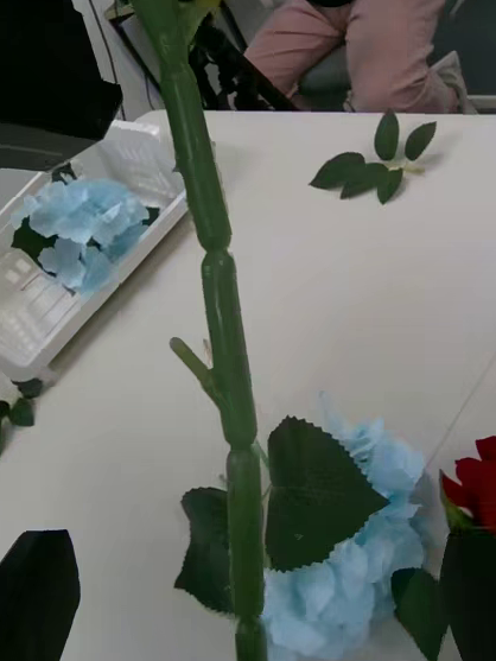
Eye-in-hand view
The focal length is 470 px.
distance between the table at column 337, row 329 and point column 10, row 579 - 14.7 inches
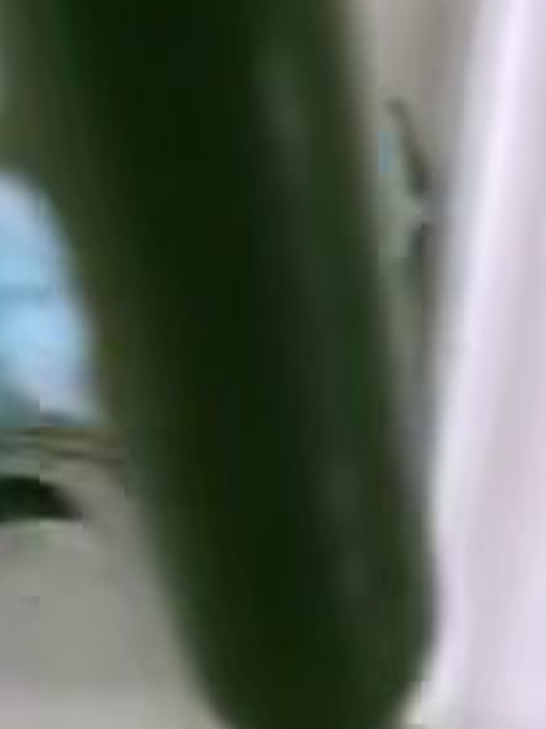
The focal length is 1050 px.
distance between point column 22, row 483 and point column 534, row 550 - 5.6 inches
